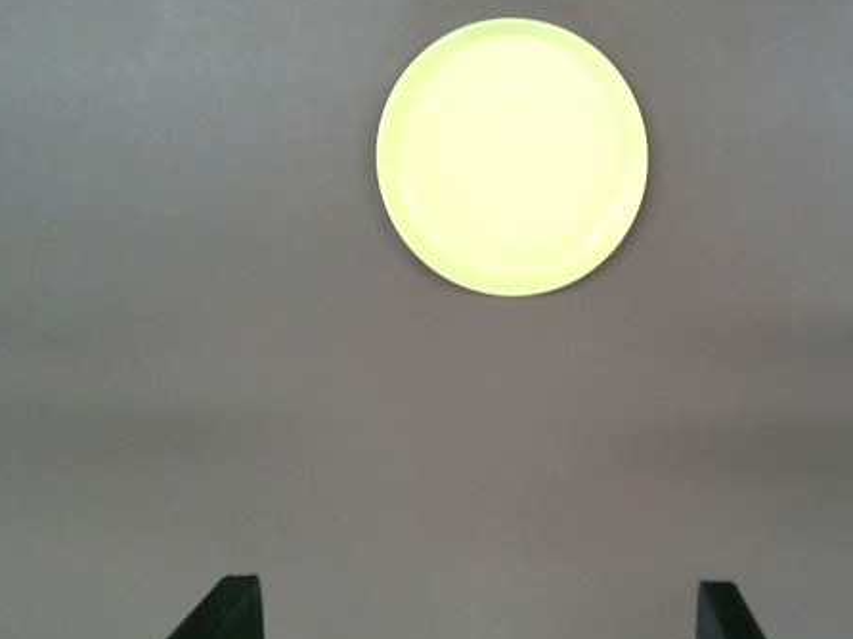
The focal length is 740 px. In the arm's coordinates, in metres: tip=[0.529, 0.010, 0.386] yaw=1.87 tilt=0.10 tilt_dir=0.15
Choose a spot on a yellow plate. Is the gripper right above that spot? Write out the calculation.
Yellow plate: pixel (513, 134)
Where the gripper would land: (524, 299)
Offset right in the image ≈ -0.006 m
Offset up in the image ≈ 0.117 m
Image right, in the arm's axes = (cos(yaw), sin(yaw)) = (cos(1.87), sin(1.87)) = (-0.295, 0.956)
Image up, in the arm's axes = (-sin(yaw), cos(yaw)) = (-0.956, -0.295)
Move = offset right · image right + offset up · image up = -0.006 · (-0.295, 0.956) + 0.117 · (-0.956, -0.295) = (-0.110, -0.040) m
New position = tip + move = (0.529, 0.010) + (-0.110, -0.040) = (0.419, -0.030) m
Distance to move = √((-0.110)² + (-0.040)²) = 0.117 m
Lined up (within 0.02 m)? 0.117 ≥ 0.02, so no
